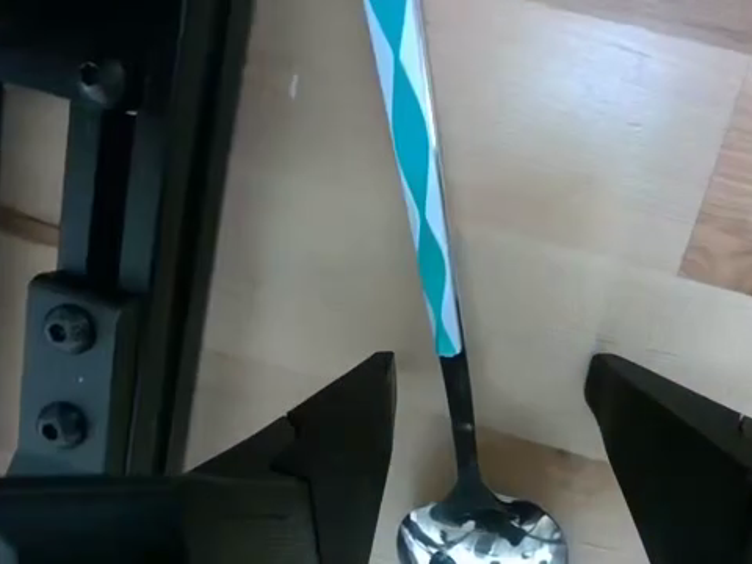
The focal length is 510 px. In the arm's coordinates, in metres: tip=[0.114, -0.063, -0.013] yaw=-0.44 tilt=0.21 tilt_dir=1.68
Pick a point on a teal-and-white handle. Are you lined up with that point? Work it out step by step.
Teal-and-white handle: at (414, 174)
Where the gripper would land: (497, 373)
Error right in the picture: about -0.016 m
Error up in the picture: about 0.042 m
Picture right, in the arm's axes = (cos(yaw), sin(yaw)) = (cos(-0.44), sin(-0.44)) = (0.905, -0.426)
Picture up, in the arm's axes = (-sin(yaw), cos(yaw)) = (0.426, 0.905)
Move = error right * picture right + error up * picture up = -0.016 * (0.905, -0.426) + 0.042 * (0.426, 0.905) = (0.003, 0.045) m
Goal = tip + move = (0.114, -0.063) + (0.003, 0.045) = (0.117, -0.018) m
Length of the move = sqrt(0.003^2 + 0.045^2) = 0.045 m
Lined up (within 0.02 m)? 0.045 >= 0.02, so no
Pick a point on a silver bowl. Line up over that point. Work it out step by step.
Silver bowl: at (480, 533)
Where the gripper would land: (497, 373)
Error right in the picture: about -0.003 m
Error up in the picture: about -0.034 m
Picture right, in the arm's axes = (cos(yaw), sin(yaw)) = (cos(-0.44), sin(-0.44)) = (0.905, -0.426)
Picture up, in the arm's axes = (-sin(yaw), cos(yaw)) = (0.426, 0.905)
Move = error right * picture right + error up * picture up = -0.003 * (0.905, -0.426) + (-0.034) * (0.426, 0.905) = (-0.017, -0.029) m
Goal = tip + move = (0.114, -0.063) + (-0.017, -0.029) = (0.097, -0.092) m
Length of the move = sqrt((-0.017)^2 + (-0.029)^2) = 0.034 m
Already lined up (within 0.02 m)? 0.034 >= 0.02, so no
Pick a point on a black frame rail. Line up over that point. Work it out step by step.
Black frame rail: at (86, 235)
Where the gripper would land: (497, 373)
Error right in the picture: about -0.076 m
Error up in the picture: about 0.032 m
Picture right, in the arm's axes = (cos(yaw), sin(yaw)) = (cos(-0.44), sin(-0.44)) = (0.905, -0.426)
Picture up, in the arm's axes = (-sin(yaw), cos(yaw)) = (0.426, 0.905)
Move = error right * picture right + error up * picture up = -0.076 * (0.905, -0.426) + 0.032 * (0.426, 0.905) = (-0.055, 0.061) m
Goal = tip + move = (0.114, -0.063) + (-0.055, 0.061) = (0.059, -0.002) m
Length of the move = sqrt((-0.055)^2 + 0.061^2) = 0.082 m
Already lined up (within 0.02 m)? 0.082 >= 0.02, so no
